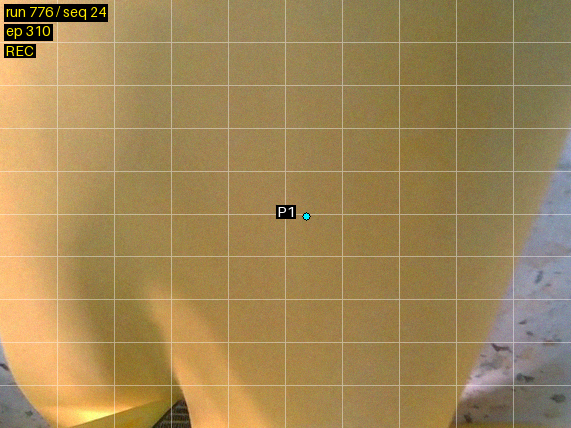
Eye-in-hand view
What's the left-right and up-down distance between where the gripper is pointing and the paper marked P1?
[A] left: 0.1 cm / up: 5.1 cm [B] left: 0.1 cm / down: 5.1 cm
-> [A]
